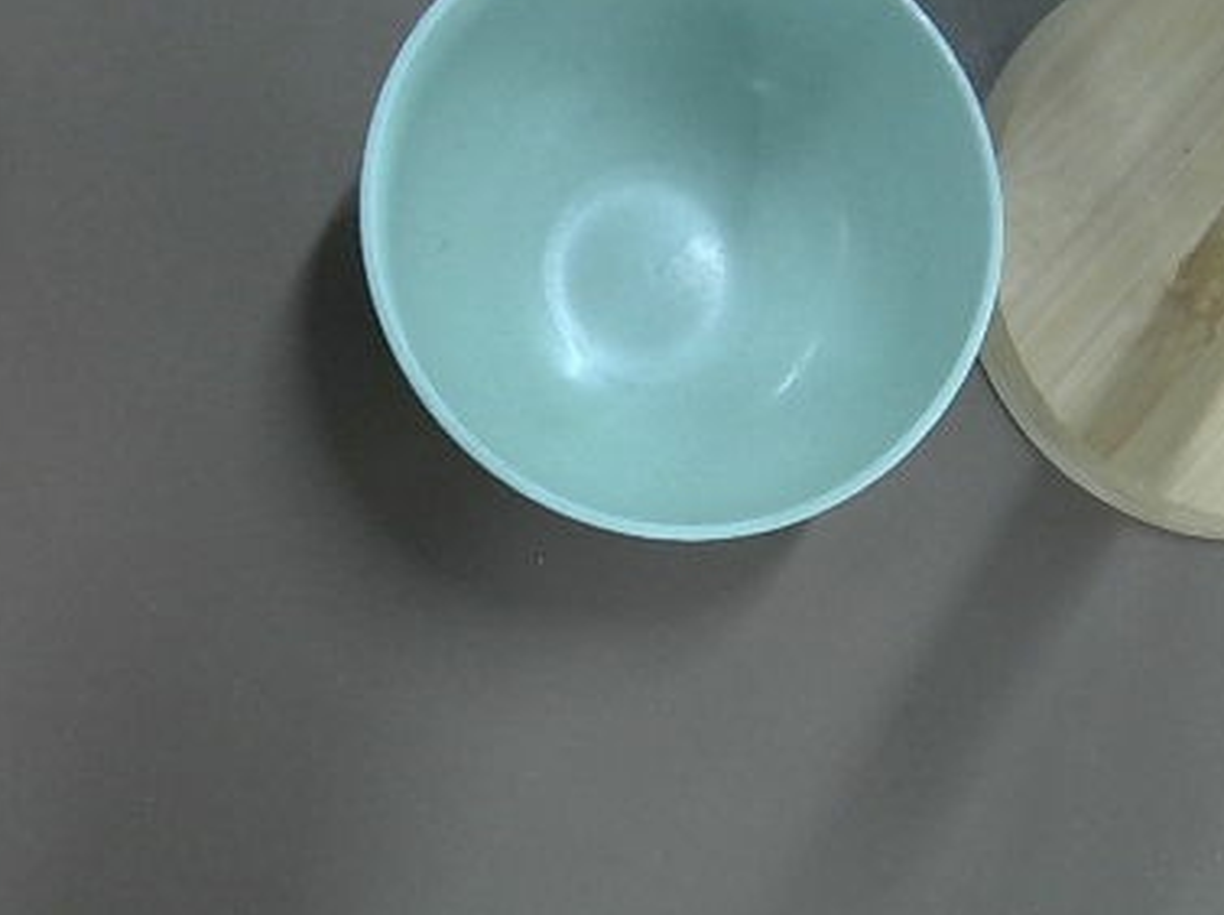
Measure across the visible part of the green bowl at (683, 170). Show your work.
Real size ≈ 13.3 cm
Edge pixels: (362, 215), (998, 215)
Size in pixels = 998 − 362 = 636 px
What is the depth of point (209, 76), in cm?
35.4
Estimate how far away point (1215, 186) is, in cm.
37.0
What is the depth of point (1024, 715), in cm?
37.4
